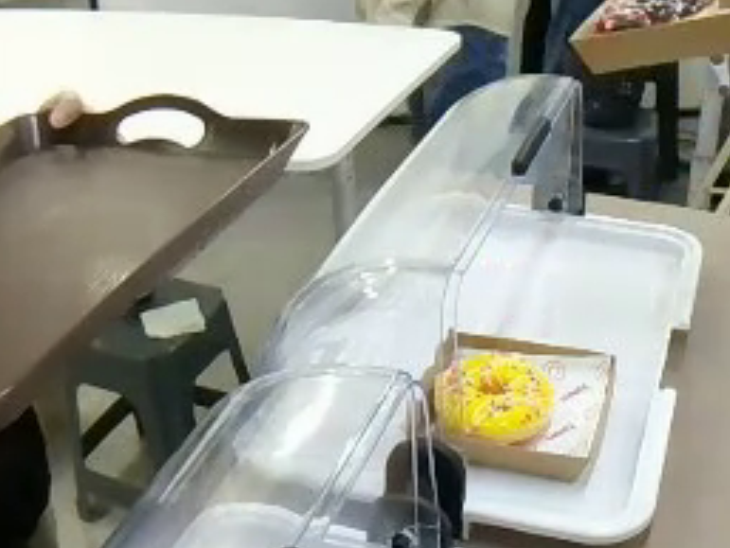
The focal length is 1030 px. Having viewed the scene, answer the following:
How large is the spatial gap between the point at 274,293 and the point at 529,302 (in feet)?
5.752

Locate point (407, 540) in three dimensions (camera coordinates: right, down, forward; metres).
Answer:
(0.024, 0.165, 0.626)

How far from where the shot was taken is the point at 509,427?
74.4 cm

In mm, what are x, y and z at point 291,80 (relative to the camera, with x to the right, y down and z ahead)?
(-113, -282, 1494)

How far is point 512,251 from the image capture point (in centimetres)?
100.1

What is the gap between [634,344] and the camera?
2.804 ft

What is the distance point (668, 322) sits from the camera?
0.882 meters

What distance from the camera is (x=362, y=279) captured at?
0.637 metres

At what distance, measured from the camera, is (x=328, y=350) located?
1.931 feet

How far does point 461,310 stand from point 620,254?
0.189 metres

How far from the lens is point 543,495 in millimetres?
693

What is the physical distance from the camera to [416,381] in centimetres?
54.7

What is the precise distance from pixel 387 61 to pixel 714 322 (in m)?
0.802

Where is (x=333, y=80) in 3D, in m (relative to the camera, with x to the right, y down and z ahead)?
(-0.050, -0.282, 1.492)

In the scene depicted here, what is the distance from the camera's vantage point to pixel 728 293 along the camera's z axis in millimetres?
939
